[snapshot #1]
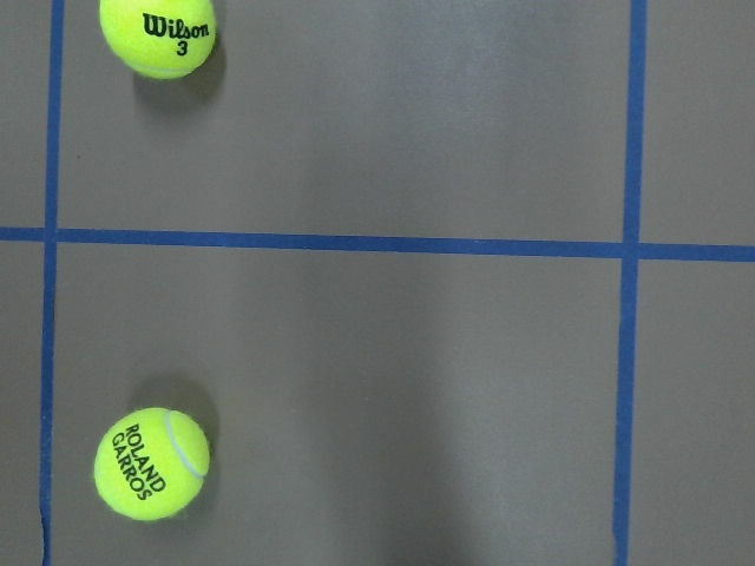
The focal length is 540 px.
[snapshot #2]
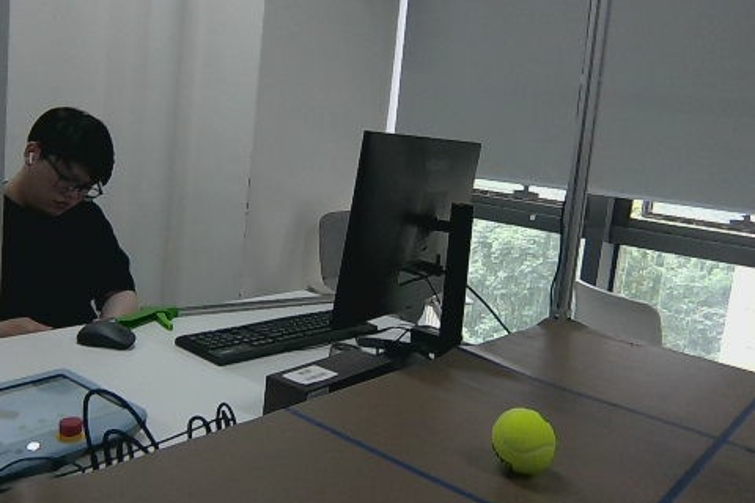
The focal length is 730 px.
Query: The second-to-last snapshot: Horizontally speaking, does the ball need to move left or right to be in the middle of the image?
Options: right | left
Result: right
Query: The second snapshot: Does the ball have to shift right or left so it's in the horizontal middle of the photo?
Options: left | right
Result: left
